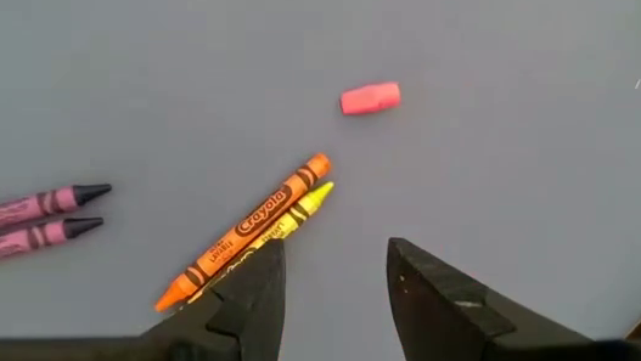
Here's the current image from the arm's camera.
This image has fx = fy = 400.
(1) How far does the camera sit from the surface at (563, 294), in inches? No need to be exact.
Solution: 9 in
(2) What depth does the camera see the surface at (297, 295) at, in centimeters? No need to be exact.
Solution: 17 cm
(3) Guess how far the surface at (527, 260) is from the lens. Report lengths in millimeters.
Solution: 212 mm
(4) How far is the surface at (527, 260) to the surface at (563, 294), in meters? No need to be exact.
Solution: 0.03 m
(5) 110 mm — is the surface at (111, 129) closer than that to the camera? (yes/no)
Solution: No
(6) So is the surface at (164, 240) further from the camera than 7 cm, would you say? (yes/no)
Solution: Yes
